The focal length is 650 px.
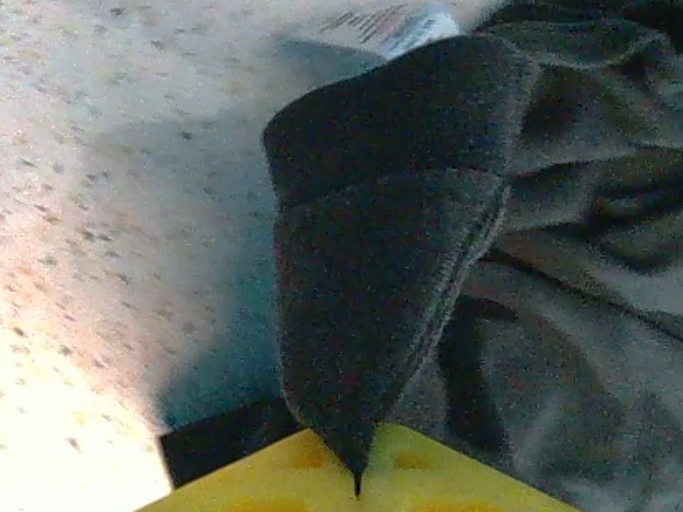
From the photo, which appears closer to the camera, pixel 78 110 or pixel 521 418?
pixel 78 110

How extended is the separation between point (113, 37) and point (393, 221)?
11.9cm

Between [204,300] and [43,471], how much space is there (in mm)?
63

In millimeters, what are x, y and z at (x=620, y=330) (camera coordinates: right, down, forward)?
(120, 32, 276)

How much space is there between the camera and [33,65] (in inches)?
6.53

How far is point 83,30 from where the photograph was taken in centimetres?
17.1

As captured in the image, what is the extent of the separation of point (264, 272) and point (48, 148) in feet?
0.24

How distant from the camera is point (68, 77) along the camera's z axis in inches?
6.71

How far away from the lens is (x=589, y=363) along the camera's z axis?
0.854 ft

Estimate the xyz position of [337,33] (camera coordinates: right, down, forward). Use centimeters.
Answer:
(-0.1, -7.2, 20.7)

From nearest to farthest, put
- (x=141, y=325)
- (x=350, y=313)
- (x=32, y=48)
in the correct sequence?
(x=350, y=313)
(x=32, y=48)
(x=141, y=325)

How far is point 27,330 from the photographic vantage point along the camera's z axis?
173 millimetres

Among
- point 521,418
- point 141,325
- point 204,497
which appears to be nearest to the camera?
point 204,497

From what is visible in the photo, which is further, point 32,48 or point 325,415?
point 32,48

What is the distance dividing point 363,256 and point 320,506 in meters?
0.04

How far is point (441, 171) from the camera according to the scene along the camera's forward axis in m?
0.10

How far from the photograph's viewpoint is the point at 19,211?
16.9 cm

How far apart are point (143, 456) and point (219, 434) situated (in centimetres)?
2.4

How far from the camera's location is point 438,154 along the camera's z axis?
99 millimetres

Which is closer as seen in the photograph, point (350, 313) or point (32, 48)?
point (350, 313)

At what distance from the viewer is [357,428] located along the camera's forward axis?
3.32 inches

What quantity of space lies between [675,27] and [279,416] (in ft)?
0.72

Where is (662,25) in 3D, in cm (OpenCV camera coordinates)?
(13.2, -9.5, 25.7)
